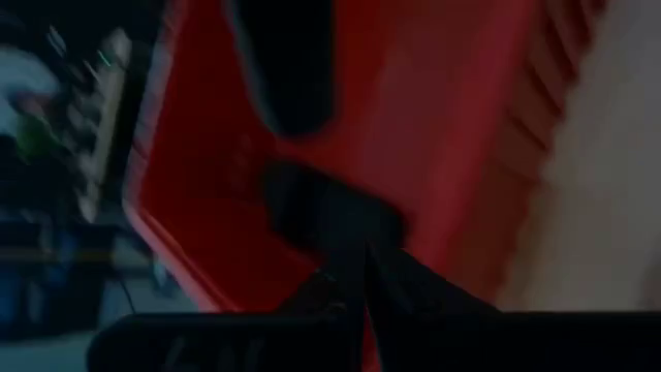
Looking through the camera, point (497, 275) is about 29.4 cm away.
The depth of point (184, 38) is 42.4 cm.
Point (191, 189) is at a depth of 49.1 cm.
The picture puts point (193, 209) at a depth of 48.9 cm.
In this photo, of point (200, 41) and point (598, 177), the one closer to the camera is point (598, 177).
